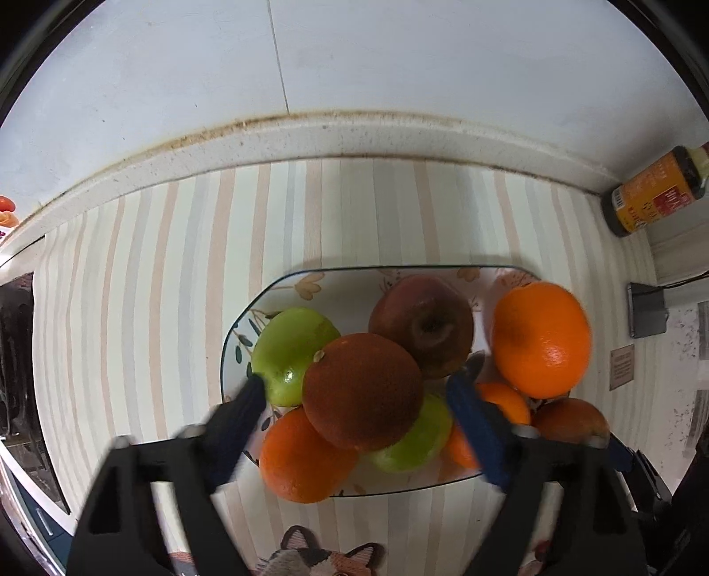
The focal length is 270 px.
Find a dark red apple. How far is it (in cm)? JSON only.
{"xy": [422, 313], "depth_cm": 13.7}
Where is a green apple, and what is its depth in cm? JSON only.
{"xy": [286, 347], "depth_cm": 14.0}
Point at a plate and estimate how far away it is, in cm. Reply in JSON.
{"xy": [345, 294], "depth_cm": 18.6}
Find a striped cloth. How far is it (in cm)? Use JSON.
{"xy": [144, 282], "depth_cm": 19.5}
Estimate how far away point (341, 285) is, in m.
0.18
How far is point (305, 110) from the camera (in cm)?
17.5
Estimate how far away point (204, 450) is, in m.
0.06
